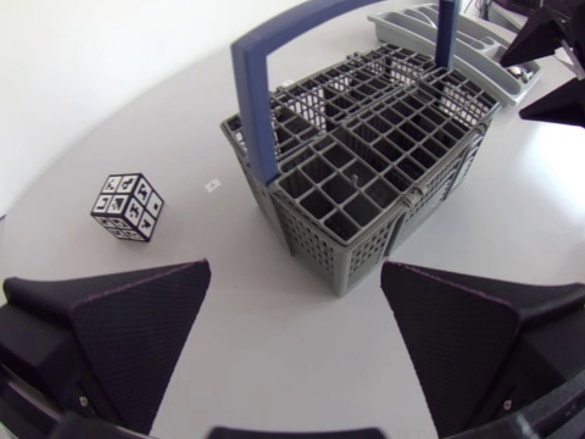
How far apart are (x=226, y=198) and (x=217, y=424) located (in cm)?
24.9

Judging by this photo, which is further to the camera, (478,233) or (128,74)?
(128,74)

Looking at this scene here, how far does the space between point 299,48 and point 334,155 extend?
0.461 meters

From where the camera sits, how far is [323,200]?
0.162 metres

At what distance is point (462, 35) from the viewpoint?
0.461 meters

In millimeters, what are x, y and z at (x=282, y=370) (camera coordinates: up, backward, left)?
(-133, -218, 9)

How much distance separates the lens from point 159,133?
417 millimetres

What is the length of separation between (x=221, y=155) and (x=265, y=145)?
23.9cm

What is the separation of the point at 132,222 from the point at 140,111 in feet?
1.069

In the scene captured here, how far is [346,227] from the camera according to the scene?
149 mm

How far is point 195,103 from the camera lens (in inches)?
17.62

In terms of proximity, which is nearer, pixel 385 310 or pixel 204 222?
pixel 385 310

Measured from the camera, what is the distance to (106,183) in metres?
0.284

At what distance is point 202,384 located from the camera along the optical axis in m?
0.216

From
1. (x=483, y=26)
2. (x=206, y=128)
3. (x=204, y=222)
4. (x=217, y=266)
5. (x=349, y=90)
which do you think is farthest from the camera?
(x=483, y=26)

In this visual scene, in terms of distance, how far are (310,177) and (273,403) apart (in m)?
0.191

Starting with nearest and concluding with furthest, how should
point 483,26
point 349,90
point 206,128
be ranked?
1. point 349,90
2. point 206,128
3. point 483,26

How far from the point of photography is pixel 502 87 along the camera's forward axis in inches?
14.41

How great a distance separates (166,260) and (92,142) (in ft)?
1.262

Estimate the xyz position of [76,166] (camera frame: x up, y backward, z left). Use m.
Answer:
(0.096, -0.422, 0.434)

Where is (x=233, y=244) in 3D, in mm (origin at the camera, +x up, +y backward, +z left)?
(-27, -289, 63)

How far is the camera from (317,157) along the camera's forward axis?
0.565ft

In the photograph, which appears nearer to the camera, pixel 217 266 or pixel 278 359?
pixel 278 359
